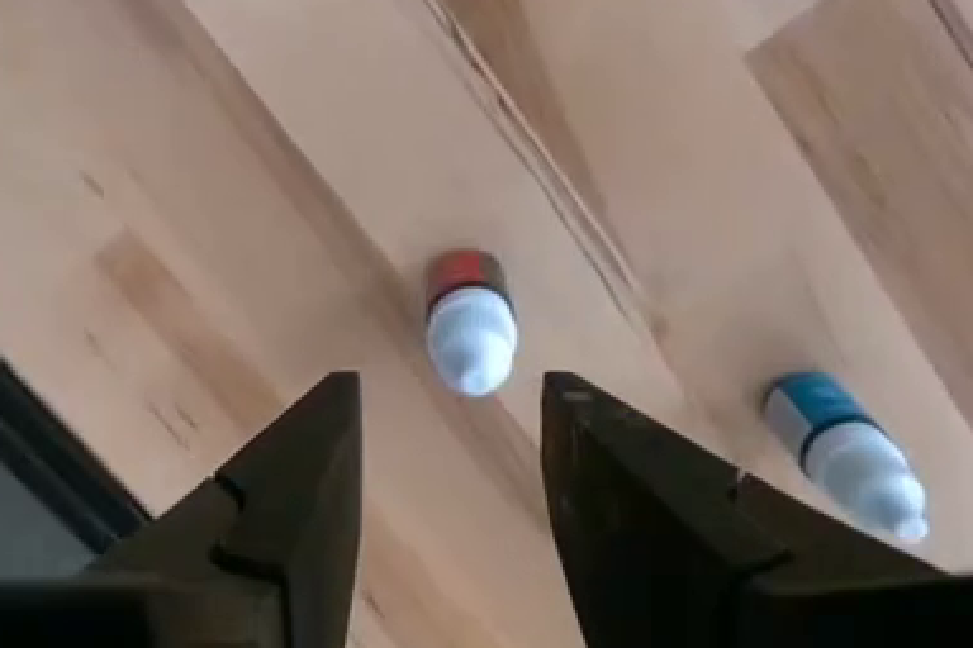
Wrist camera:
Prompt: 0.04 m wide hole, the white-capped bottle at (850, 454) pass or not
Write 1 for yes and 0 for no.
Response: 1

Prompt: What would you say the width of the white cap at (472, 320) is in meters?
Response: 0.016

